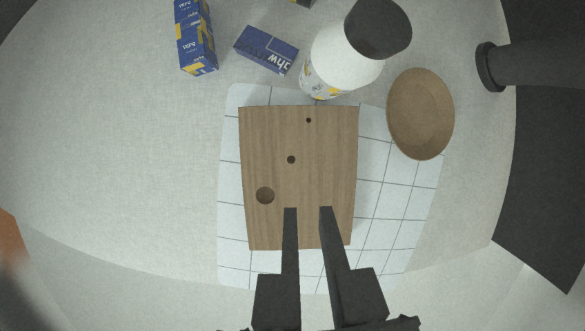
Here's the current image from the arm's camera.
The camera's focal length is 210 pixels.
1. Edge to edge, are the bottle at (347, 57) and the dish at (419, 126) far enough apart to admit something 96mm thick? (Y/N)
N
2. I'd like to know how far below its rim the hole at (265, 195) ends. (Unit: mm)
12mm
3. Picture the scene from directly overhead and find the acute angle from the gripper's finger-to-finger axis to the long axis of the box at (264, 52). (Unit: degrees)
32 degrees
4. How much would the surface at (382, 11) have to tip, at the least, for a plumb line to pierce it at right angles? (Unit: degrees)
0 degrees
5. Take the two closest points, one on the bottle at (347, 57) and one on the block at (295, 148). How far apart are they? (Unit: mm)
6mm
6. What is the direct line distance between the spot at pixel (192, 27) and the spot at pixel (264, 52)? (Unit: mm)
78mm
